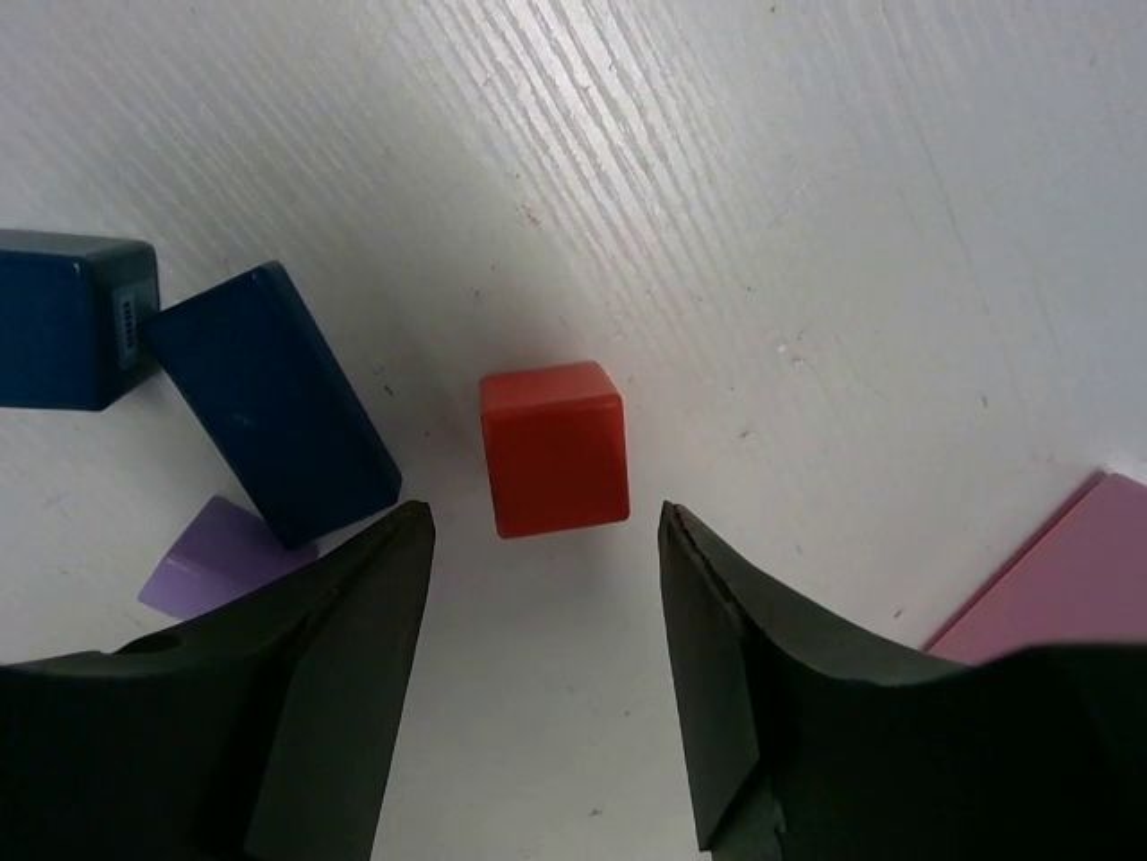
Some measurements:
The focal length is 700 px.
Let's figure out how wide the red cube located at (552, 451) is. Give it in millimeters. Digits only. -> 29
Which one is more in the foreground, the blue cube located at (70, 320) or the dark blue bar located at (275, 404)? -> blue cube
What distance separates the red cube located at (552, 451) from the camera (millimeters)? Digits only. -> 148
